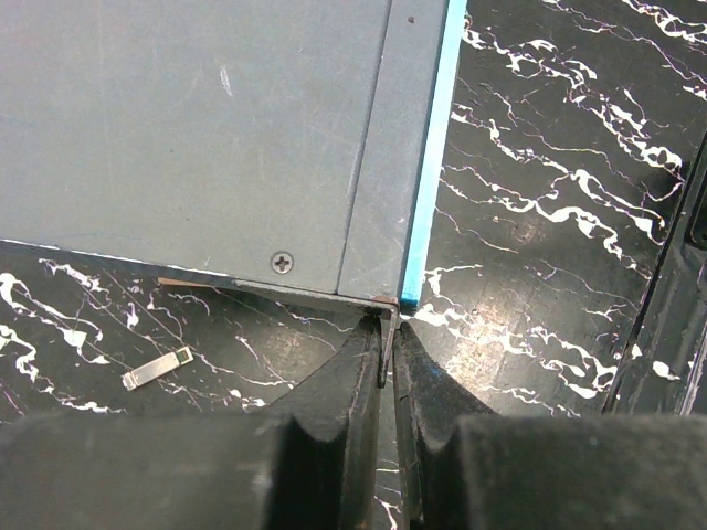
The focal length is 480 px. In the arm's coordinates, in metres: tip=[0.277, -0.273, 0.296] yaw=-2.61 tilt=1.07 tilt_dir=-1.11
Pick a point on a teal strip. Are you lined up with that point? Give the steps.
Teal strip: pixel (445, 76)
Going straight down, the gripper lands at: (385, 326)
Offset right in the picture ≈ 0.011 m
Offset up in the picture ≈ 0.063 m
Picture right, in the arm's axes = (cos(yaw), sin(yaw)) = (cos(-2.61), sin(-2.61)) = (-0.862, -0.507)
Picture up, in the arm's axes = (-sin(yaw), cos(yaw)) = (0.507, -0.862)
Move = offset right × picture right + offset up × picture up = 0.011 × (-0.862, -0.507) + 0.063 × (0.507, -0.862) = (0.022, -0.060) m
New position = tip + move = (0.277, -0.273) + (0.022, -0.060) = (0.299, -0.333) m
Length of the move = √(0.022² + (-0.060)²) = 0.064 m
Lined up (within 0.02 m)? 0.064 ≥ 0.02, so no
